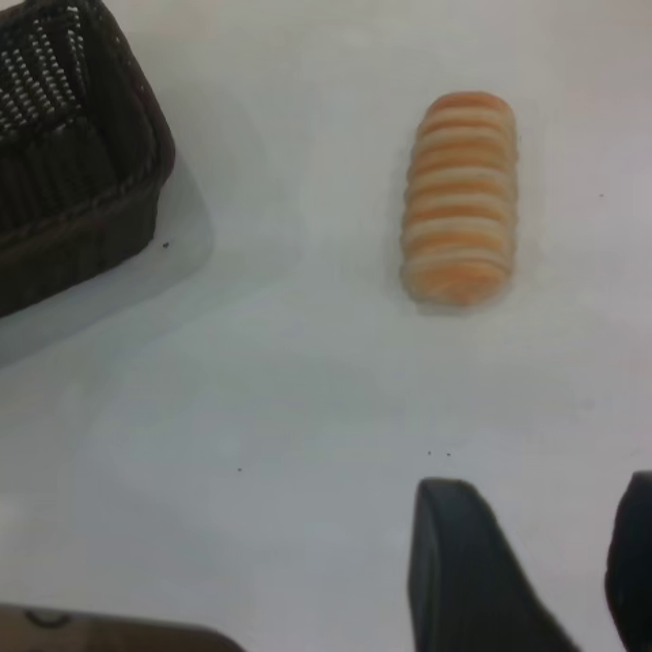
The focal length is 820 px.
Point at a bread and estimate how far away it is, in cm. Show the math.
Position in the image: (461, 197)
Edges: (405, 194), (516, 204)
Apparent span = √((516 − 405)² + (204 − 194)²) = 111 px
Real span ≈ 6.3 cm
Depth = focal length × real span ÷ apparent span = 820 × 6.3 ÷ 111 = 46.5 cm
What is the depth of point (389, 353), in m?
0.479
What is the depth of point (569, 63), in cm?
54.9
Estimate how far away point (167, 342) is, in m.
0.517
